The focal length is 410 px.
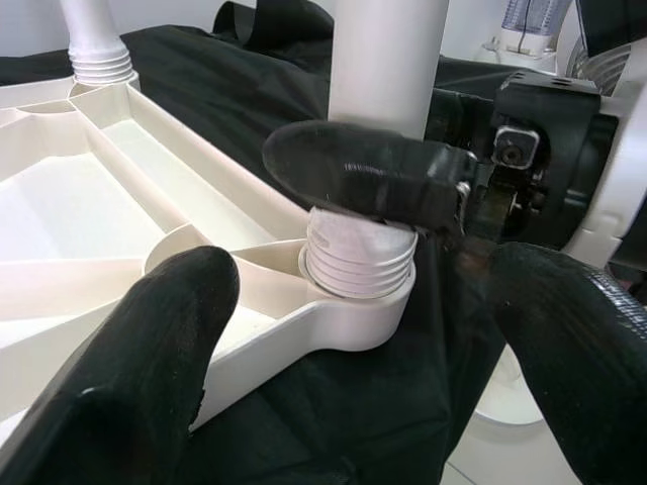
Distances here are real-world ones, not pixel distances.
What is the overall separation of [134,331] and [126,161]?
230 millimetres

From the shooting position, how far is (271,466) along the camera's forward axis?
152mm

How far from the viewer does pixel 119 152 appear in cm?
26.7

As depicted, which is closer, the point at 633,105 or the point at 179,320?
the point at 179,320

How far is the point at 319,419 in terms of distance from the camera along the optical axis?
0.550 feet

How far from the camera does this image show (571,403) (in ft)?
0.223

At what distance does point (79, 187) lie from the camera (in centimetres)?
26.6

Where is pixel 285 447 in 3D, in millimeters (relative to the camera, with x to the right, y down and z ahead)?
(-16, 80, 158)

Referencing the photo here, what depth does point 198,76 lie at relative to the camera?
0.431m

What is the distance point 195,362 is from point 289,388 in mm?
112

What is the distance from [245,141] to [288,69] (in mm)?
157

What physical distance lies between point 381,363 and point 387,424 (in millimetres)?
29

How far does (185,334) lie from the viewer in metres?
0.070

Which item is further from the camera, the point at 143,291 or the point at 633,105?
the point at 633,105

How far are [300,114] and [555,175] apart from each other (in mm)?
312

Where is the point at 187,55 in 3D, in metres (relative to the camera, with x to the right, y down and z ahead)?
(-0.158, -0.212, 0.465)

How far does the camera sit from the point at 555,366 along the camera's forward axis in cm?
7.1

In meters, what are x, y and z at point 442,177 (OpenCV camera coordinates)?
(0.029, -0.016, 0.104)

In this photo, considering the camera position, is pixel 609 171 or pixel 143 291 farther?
pixel 609 171

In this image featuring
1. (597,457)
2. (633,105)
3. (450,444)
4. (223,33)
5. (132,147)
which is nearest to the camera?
(597,457)

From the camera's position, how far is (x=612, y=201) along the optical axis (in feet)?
0.348

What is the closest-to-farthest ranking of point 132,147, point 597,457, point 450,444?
point 597,457 → point 450,444 → point 132,147

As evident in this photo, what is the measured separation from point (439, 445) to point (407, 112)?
129 millimetres
